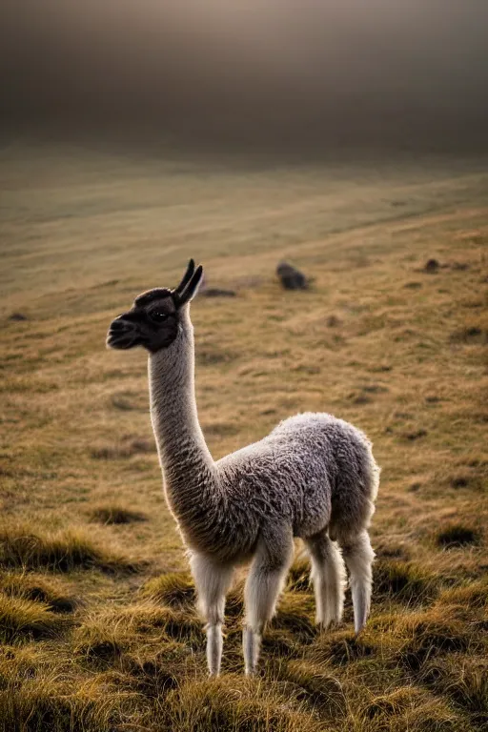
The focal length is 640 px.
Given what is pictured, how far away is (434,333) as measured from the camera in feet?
44.2

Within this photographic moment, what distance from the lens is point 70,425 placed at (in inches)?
385

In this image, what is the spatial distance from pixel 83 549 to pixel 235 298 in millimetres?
11690

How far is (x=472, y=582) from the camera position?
198 inches

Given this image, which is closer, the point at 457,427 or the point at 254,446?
the point at 254,446

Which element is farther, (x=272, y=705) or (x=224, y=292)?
(x=224, y=292)

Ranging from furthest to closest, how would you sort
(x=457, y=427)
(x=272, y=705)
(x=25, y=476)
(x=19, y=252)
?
(x=19, y=252) > (x=457, y=427) > (x=25, y=476) > (x=272, y=705)

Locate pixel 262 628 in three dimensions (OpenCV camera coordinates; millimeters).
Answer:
(109, 1540, 3754)

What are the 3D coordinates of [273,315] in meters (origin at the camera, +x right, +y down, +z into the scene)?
(0.69, -1.21, 15.18)

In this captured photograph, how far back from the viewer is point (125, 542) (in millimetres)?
6156

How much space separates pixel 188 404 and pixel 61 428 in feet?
22.1

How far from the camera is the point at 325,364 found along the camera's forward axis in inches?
490

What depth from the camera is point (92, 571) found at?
5.23 meters

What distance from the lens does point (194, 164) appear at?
24531 mm

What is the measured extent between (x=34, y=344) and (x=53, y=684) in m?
10.1

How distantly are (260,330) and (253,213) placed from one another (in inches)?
409

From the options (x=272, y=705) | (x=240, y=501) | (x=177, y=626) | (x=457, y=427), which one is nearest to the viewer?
(x=272, y=705)

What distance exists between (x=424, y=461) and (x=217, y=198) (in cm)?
1728

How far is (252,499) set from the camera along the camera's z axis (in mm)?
3727

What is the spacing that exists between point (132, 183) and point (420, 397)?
13.9 metres

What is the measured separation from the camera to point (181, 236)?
19.3m

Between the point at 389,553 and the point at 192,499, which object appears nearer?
the point at 192,499

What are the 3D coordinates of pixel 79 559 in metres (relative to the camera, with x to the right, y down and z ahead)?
(-1.37, 1.62, 5.33)
